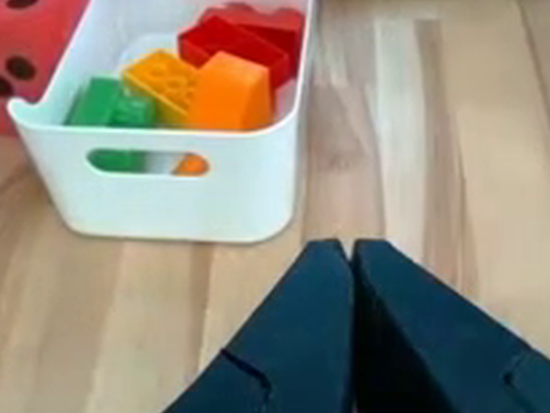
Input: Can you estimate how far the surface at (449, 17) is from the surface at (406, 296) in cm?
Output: About 51.5 cm.
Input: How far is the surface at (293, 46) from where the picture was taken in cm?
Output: About 51.0 cm.
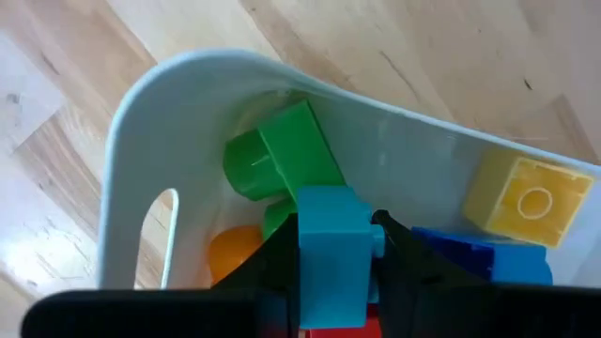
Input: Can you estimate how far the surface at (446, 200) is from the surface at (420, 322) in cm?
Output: About 9.4 cm.
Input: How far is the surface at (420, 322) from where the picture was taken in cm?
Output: About 6.0 cm.
